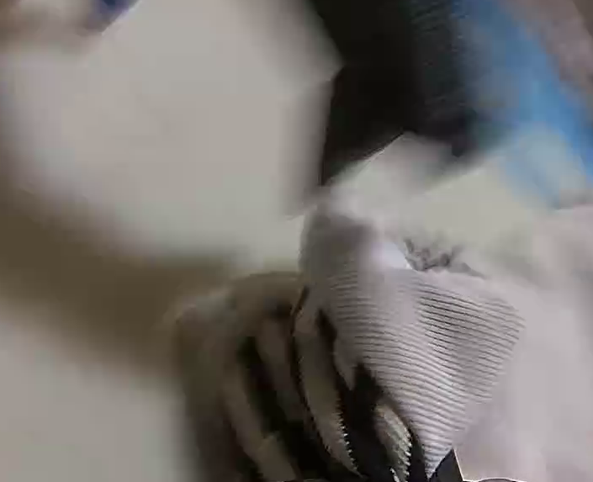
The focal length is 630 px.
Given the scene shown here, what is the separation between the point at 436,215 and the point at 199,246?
0.616 ft

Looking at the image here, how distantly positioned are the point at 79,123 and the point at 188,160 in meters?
0.051

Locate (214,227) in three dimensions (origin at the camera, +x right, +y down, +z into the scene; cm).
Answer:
(-3.3, -0.6, 24.7)

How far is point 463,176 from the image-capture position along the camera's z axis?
1.457 feet

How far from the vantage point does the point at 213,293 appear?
22.2 centimetres

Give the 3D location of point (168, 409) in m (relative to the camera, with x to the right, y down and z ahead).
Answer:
(-0.040, 0.050, 0.184)

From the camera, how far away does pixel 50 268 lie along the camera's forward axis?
18.8cm

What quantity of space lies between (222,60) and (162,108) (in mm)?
71

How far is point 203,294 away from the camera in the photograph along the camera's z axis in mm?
219

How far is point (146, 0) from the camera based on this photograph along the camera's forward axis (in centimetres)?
31.9

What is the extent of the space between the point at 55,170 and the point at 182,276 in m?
0.061

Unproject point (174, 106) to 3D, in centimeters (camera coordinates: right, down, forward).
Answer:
(-5.7, -6.1, 27.8)

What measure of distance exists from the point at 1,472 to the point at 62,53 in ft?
0.586

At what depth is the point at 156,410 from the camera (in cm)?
18.1

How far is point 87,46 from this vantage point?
0.264 meters

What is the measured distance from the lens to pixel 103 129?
241 mm

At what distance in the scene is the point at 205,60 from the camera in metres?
0.321
